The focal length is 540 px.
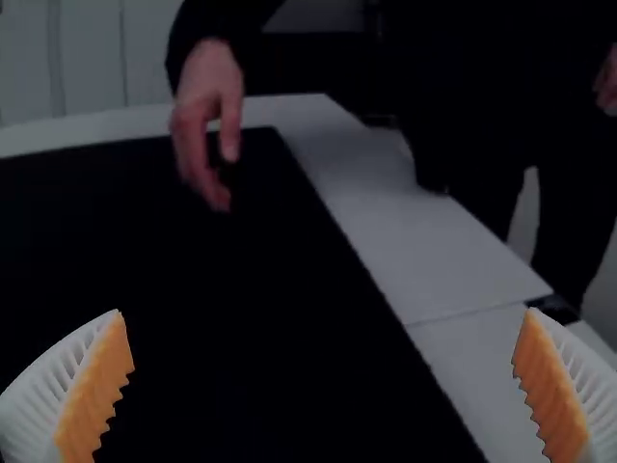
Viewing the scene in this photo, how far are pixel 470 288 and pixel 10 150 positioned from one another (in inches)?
32.37

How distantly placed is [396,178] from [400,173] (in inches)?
1.09

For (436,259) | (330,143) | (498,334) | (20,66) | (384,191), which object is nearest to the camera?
(498,334)

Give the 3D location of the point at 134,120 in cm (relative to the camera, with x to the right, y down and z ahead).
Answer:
(-35.8, -24.0, 97.7)

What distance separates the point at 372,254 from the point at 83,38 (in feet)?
10.552

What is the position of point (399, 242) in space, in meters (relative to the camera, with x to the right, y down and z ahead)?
(0.095, 0.001, 0.599)

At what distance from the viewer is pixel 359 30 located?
3.838 meters

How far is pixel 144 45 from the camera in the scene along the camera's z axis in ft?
10.373

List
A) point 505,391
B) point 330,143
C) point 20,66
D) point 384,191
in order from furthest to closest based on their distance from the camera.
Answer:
point 20,66 → point 330,143 → point 384,191 → point 505,391

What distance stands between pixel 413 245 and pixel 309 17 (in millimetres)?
3553

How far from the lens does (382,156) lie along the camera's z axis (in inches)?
33.02

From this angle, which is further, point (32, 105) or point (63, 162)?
point (32, 105)

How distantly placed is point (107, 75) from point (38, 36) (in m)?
0.633

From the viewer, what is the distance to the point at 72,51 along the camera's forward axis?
3.015 meters

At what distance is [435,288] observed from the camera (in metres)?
0.520

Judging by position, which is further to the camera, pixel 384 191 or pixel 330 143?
pixel 330 143

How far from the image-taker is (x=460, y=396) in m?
0.386

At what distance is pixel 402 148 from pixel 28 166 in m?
2.657

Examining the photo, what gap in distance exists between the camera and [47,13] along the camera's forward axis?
2809mm

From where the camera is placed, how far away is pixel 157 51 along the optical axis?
321.1 centimetres

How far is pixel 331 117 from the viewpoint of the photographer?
1.023m

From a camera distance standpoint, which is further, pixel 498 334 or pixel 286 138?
pixel 286 138

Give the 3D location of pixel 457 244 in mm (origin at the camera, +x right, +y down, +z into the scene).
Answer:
(164, 4, 600)
